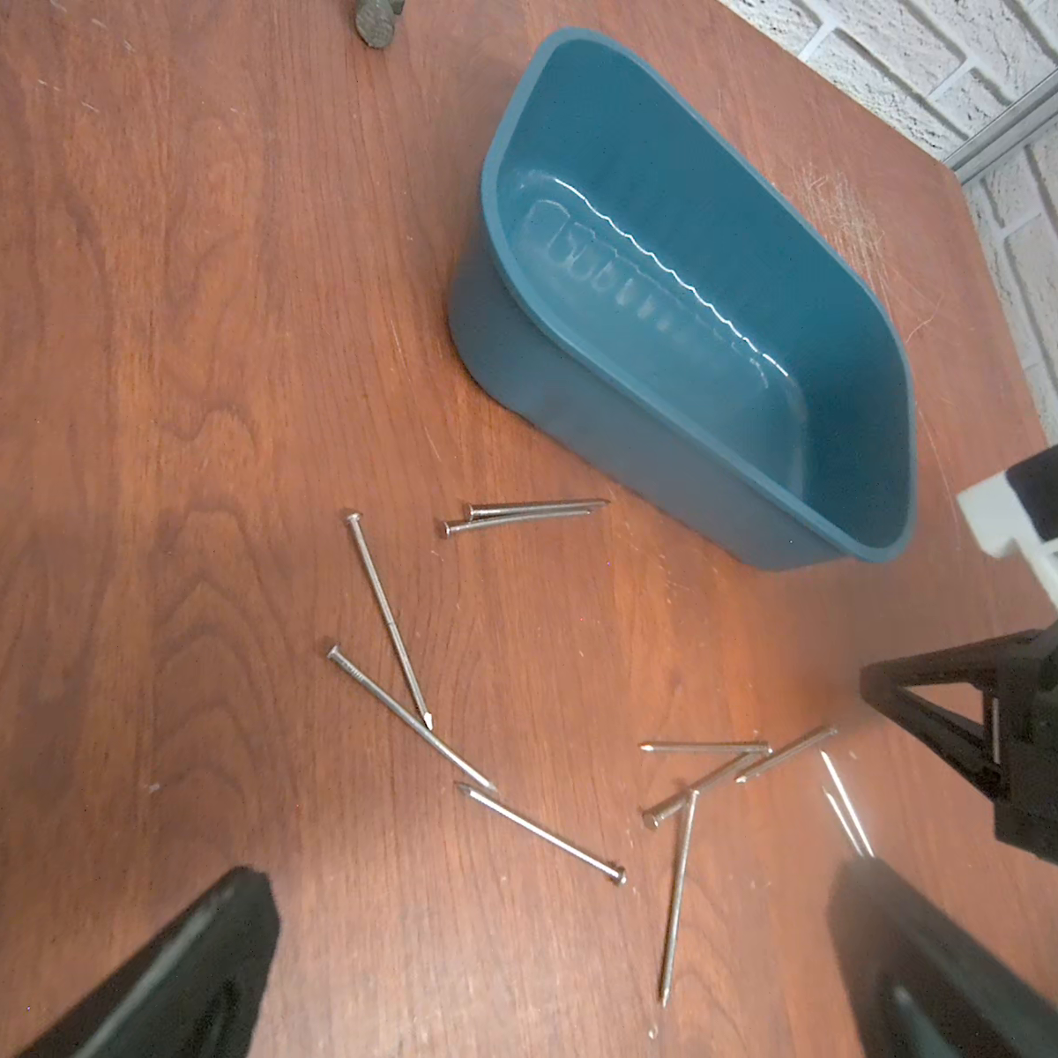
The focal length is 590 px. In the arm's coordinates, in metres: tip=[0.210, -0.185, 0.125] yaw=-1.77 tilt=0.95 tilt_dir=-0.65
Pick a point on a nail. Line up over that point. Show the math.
Nail: at (353, 516)
Where the gripper would land: (369, 826)
Gap right in the image: about -0.018 m
Gap up in the image: about 0.094 m
Image right, in the arm's axes = (cos(yaw), sin(yaw)) = (cos(-1.77), sin(-1.77)) = (-0.198, -0.980)
Image up, in the arm's axes = (-sin(yaw), cos(yaw)) = (0.980, -0.198)
Move = gap right * image right + gap up * image up = -0.018 * (-0.198, -0.980) + 0.094 * (0.980, -0.198) = (0.096, -0.001) m
Goal = tip + move = (0.210, -0.185) + (0.096, -0.001) = (0.306, -0.186) m
Length of the move = sqrt(0.096^2 + (-0.001)^2) = 0.096 m
Lined up already (within 0.02 m)? 0.096 >= 0.02, so no
